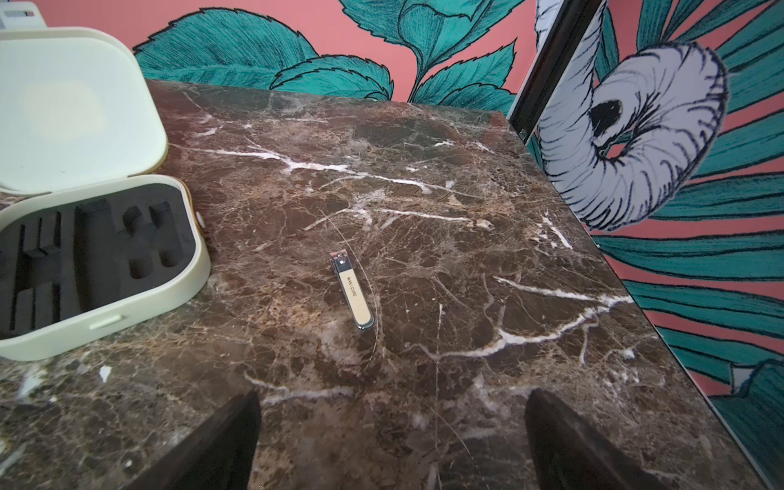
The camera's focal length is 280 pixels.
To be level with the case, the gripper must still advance 7.7 centimetres.
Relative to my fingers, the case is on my left.
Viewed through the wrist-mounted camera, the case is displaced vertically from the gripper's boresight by 1.3 centimetres up.
